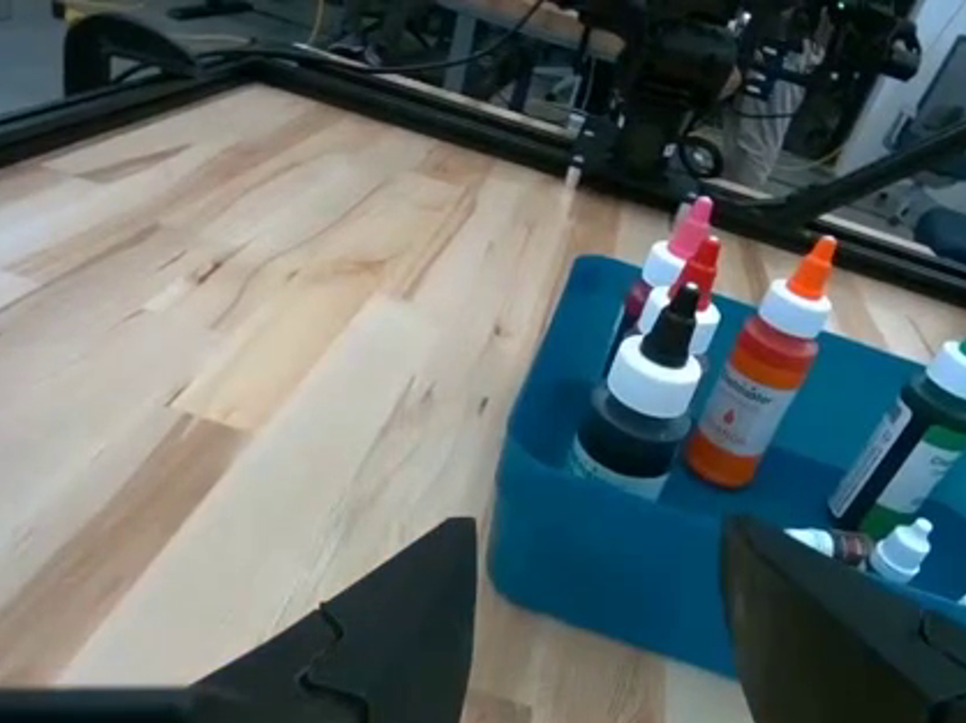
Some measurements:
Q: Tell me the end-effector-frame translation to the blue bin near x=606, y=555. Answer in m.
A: right 0.012 / down 0.068 / forward 0.118
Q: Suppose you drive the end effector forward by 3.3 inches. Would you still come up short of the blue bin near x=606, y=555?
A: yes
